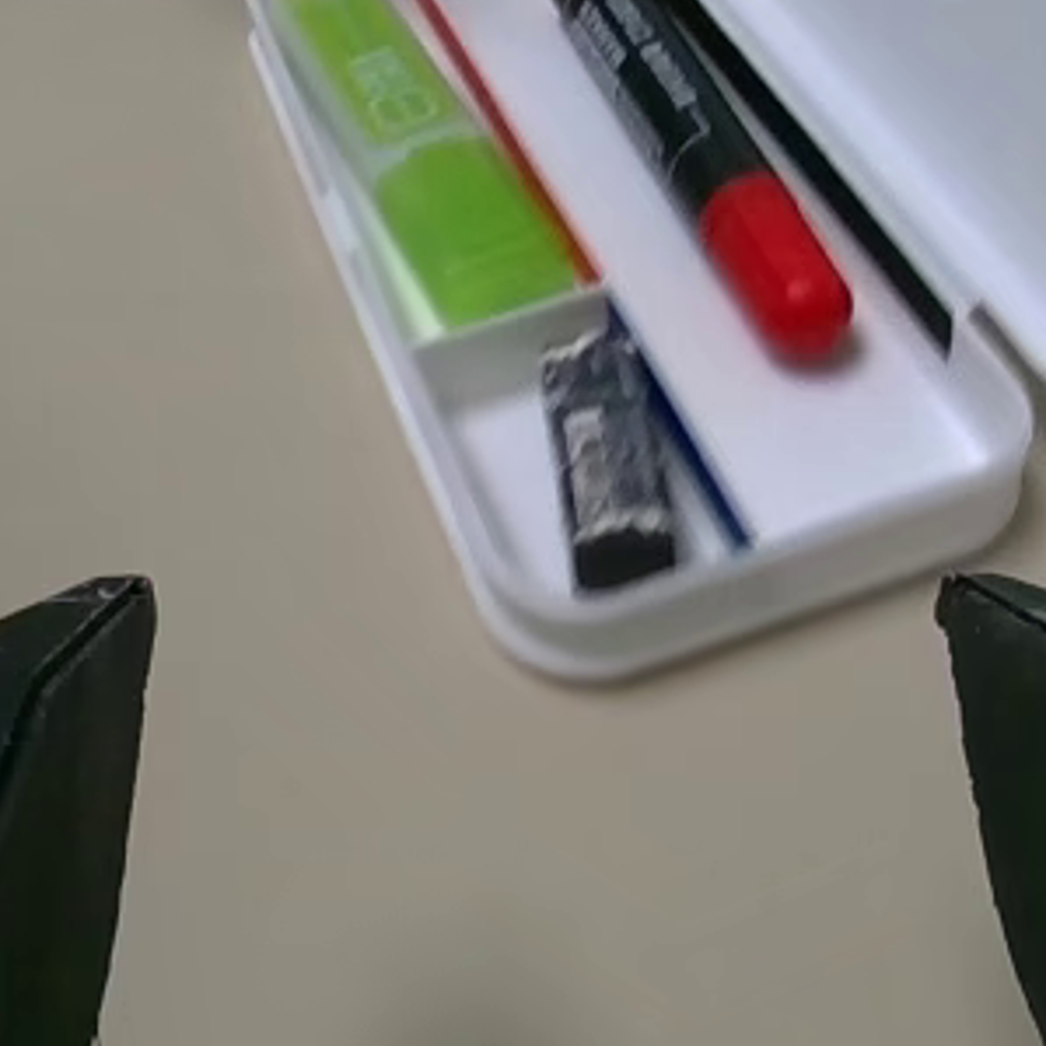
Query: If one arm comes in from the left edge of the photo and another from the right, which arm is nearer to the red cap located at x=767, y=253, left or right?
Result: Right.
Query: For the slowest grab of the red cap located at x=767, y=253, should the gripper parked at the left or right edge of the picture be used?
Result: Left.
